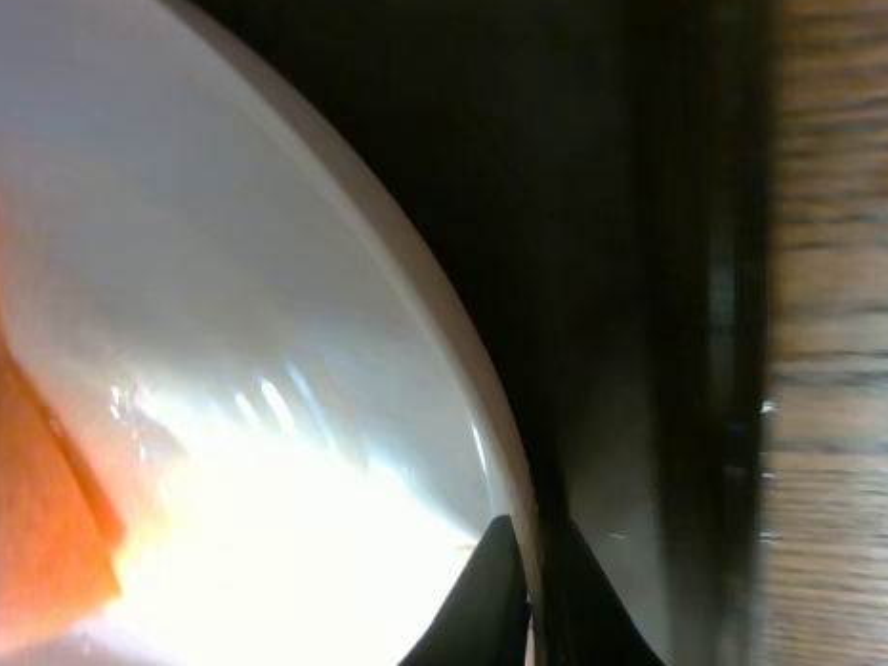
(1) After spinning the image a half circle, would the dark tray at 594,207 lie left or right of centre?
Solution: Left.
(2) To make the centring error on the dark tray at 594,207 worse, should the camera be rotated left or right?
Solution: Left.
